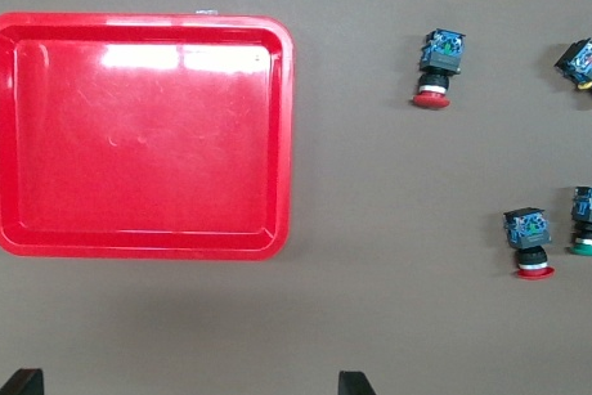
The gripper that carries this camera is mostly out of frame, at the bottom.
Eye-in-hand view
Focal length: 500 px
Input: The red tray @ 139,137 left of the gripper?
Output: yes
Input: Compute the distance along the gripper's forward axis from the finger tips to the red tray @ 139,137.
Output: 16.0 in along the approach axis.
